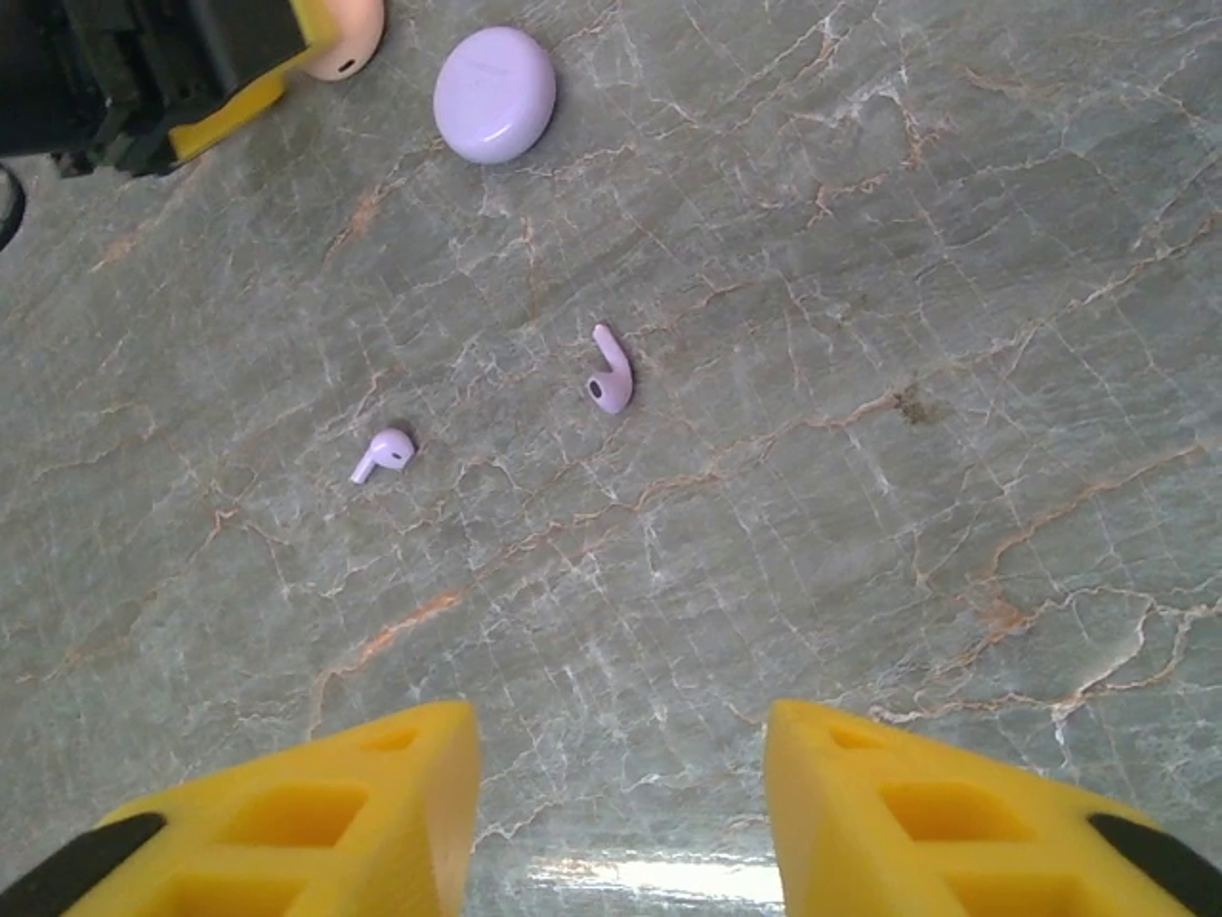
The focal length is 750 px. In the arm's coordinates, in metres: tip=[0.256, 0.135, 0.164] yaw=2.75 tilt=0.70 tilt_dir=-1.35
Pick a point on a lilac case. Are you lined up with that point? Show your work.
Lilac case: pixel (495, 92)
Where the gripper would land if lowered straight down: (833, 612)
Gap right in the image ≈ -0.111 m
Gap up in the image ≈ 0.183 m
Image right, in the arm's axes = (cos(yaw), sin(yaw)) = (cos(2.75), sin(2.75)) = (-0.924, 0.382)
Image up, in the arm's axes = (-sin(yaw), cos(yaw)) = (-0.382, -0.924)
Move = gap right × image right + gap up × image up = -0.111 × (-0.924, 0.382) + 0.183 × (-0.382, -0.924) = (0.033, -0.211) m
Target = tip + move = (0.256, 0.135) + (0.033, -0.211) = (0.289, -0.076) m
Length of the move = √(0.033² + (-0.211)²) = 0.214 m
Lined up (within 0.02 m)? 0.214 ≥ 0.02, so no
